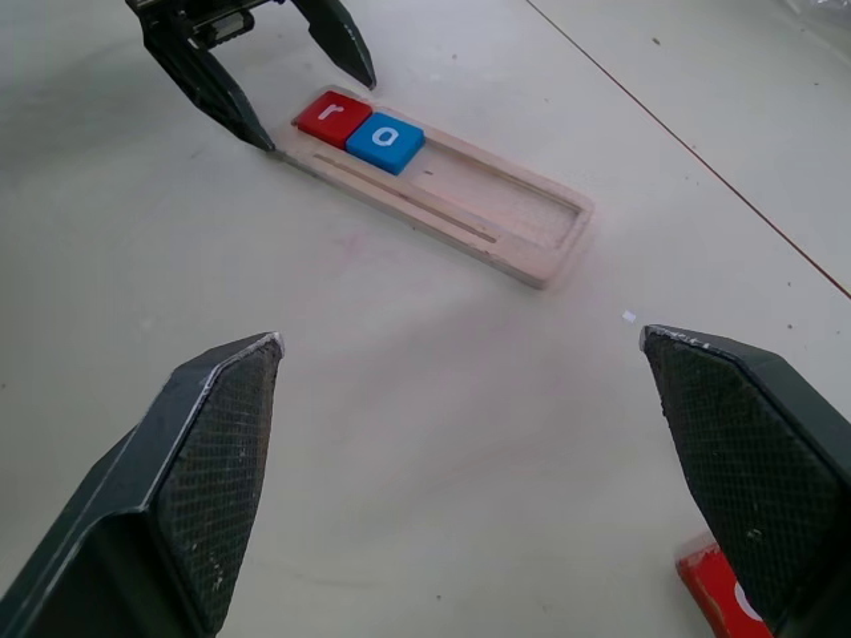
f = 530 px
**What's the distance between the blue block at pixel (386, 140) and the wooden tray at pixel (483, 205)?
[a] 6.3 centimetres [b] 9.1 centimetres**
a

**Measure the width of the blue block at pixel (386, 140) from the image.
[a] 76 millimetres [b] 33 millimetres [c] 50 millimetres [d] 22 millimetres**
b

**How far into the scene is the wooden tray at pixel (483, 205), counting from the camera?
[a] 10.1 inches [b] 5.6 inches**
a

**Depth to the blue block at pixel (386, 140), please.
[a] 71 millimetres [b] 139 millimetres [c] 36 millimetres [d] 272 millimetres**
d

